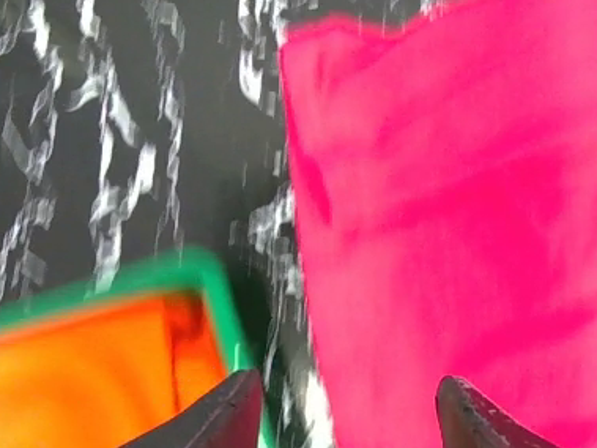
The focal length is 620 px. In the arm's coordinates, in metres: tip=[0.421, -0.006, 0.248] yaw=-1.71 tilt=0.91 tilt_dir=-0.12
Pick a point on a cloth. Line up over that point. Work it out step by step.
Cloth: at (577, 188)
Spot straight below the gripper: (362, 360)
Gap right in the picture ≈ 0.132 m
Gap up in the picture ≈ 0.107 m
Picture right, in the arm's axes = (cos(yaw), sin(yaw)) = (cos(-1.71), sin(-1.71)) = (-0.139, -0.990)
Picture up, in the arm's axes = (-sin(yaw), cos(yaw)) = (0.990, -0.139)
Move = gap right × picture right + gap up × picture up = 0.132 × (-0.139, -0.990) + 0.107 × (0.990, -0.139) = (0.088, -0.146) m
Goal = tip + move = (0.421, -0.006) + (0.088, -0.146) = (0.509, -0.152) m
Distance to move = √(0.088² + (-0.146)²) = 0.170 m
Already lined up (within 0.02 m)? 0.170 ≥ 0.02, so no
